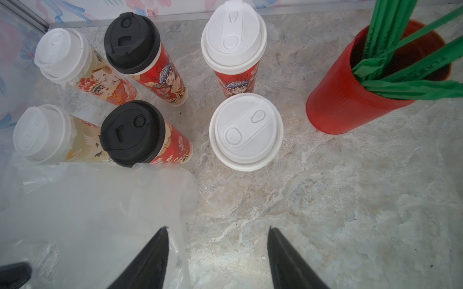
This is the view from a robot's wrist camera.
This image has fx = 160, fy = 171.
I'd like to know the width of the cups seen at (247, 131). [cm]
~9.0 cm.
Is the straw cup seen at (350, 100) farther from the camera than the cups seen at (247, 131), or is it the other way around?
The straw cup.
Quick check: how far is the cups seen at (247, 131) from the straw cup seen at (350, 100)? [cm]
~15.9 cm.
